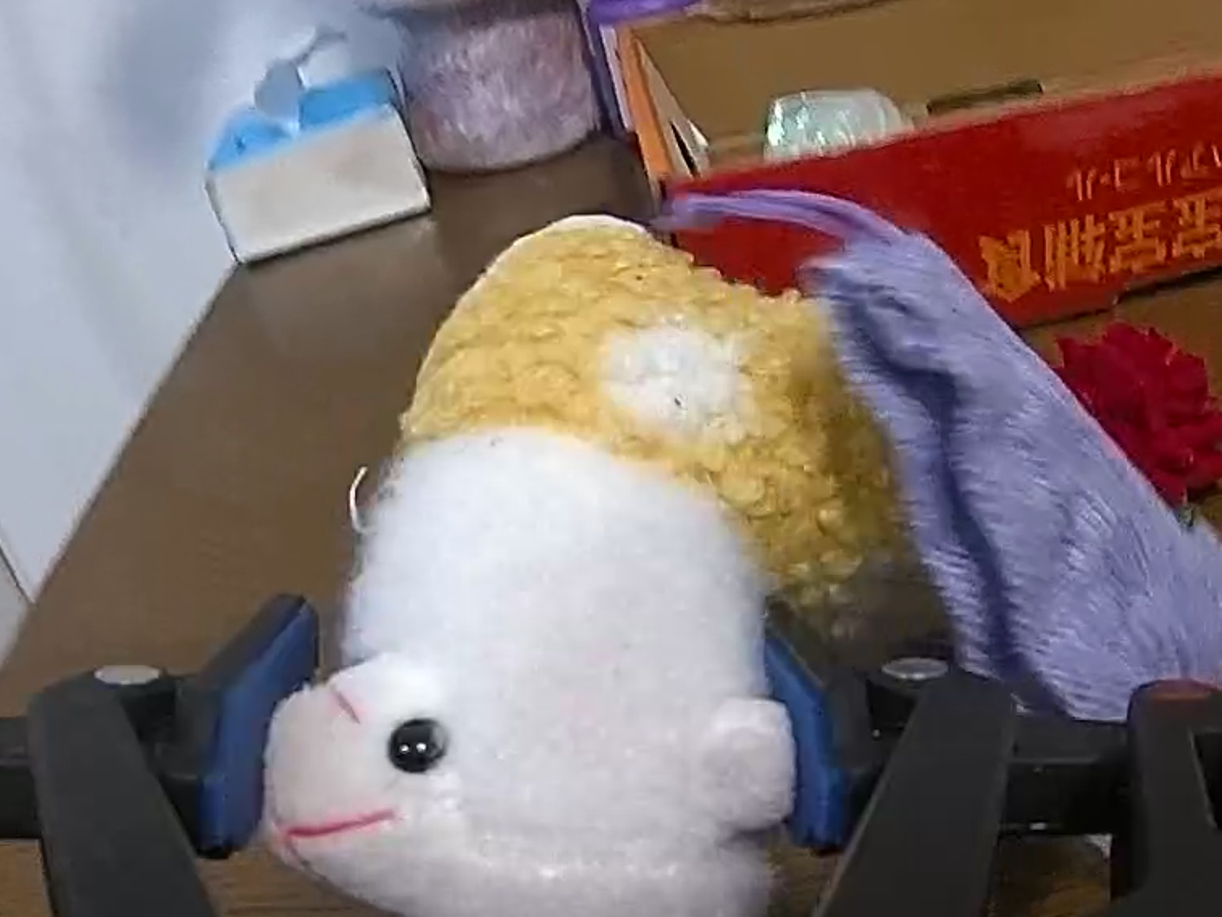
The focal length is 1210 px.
<question>After turning this image 90 degrees to the right, is the tissue box at (304, 181) in the bottom or top half?</question>
<answer>top</answer>
<question>Which side of the frame, left or right, is free of the red-and-orange cardboard box at (1146, 107)?</question>
<answer>left</answer>
